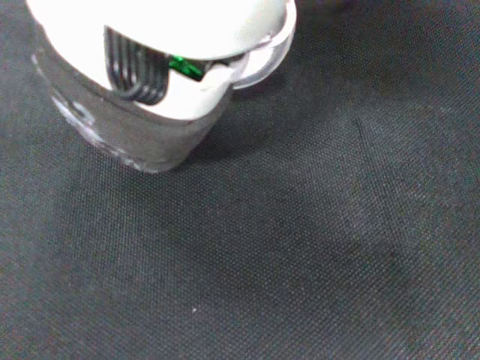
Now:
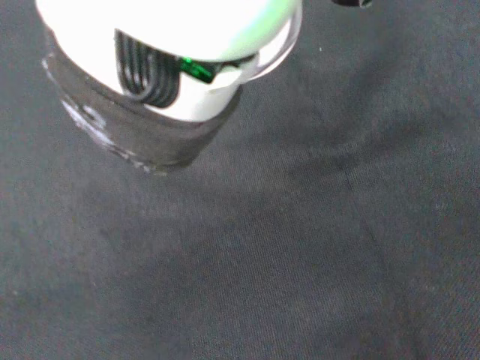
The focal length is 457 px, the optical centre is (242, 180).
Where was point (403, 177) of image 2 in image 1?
[409, 70]
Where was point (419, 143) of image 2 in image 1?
[434, 35]
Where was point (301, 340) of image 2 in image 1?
[258, 235]
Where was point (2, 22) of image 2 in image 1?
out of view
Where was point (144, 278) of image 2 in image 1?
[76, 140]
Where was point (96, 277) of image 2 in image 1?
[16, 131]
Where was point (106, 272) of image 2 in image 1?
[29, 127]
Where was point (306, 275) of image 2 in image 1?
[275, 164]
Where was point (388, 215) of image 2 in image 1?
[383, 110]
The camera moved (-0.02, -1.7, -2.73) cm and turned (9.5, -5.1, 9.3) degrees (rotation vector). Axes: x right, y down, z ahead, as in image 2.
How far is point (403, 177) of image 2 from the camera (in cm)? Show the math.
Match in image 1: (409, 70)
Lens distortion: small
With the camera's turn undone = (409, 70) rotated by (-9.5, 5.1, -9.3) degrees = (436, 116)
Shift in y = 116 - 177 = -61 px
Pixels from centre = 116 - 180 = -64 px
Depth = (focal length * move down - pixels from centre * move ahead) / shift = (457 * (-1.7) - (-64) * (-2.73)) / (-61) = (-776.9 - 174.72) / (-61) = -951.62 / (-61) = 15.6 cm
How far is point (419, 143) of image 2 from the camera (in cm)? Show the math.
Match in image 1: (434, 35)
Lens distortion: small
With the camera's turn undone = (434, 35) rotated by (-9.5, 5.1, -9.3) degrees = (454, 79)
Shift in y = 79 - 143 = -64 px
Pixels from centre = 79 - 180 = -101 px
Depth = (focal length * move down - pixels from centre * move ahead) / shift = (457 * (-1.7) - (-101) * (-2.73)) / (-64) = (-776.9 - 275.73) / (-64) = -1052.63 / (-64) = 16.4 cm
